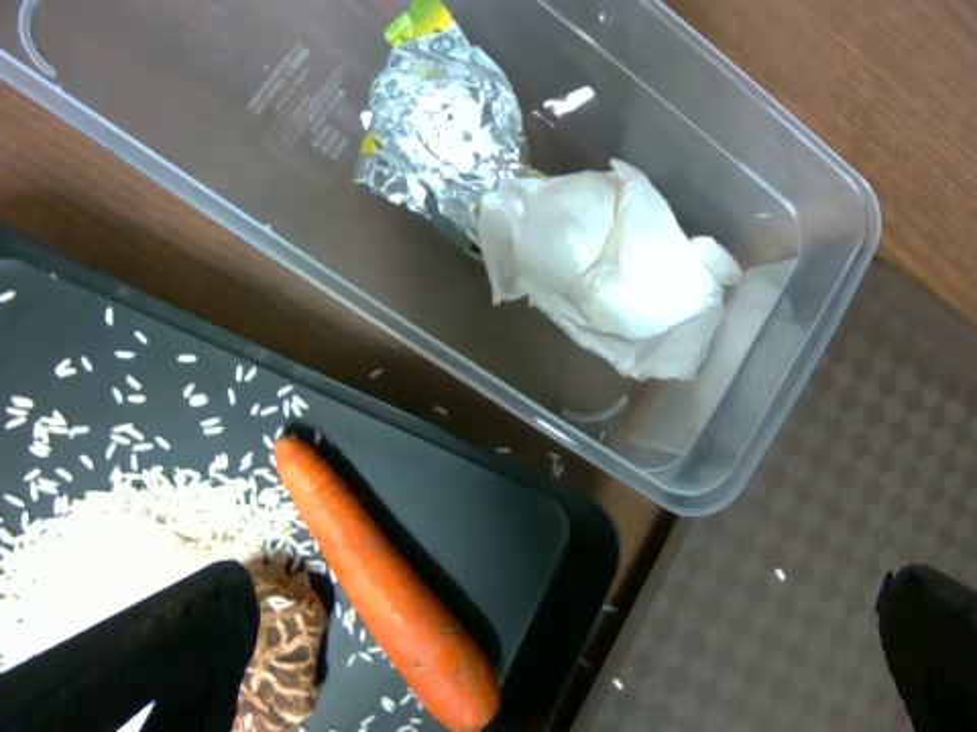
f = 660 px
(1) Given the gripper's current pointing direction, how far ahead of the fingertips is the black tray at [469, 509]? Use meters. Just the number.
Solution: 0.156
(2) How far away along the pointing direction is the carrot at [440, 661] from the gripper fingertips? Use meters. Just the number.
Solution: 0.106
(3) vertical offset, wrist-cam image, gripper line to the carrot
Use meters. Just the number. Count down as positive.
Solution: 0.141
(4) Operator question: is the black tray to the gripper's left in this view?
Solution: yep
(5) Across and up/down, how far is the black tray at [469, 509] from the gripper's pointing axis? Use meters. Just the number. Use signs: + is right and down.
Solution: [-0.045, 0.108]
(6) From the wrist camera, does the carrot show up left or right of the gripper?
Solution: left
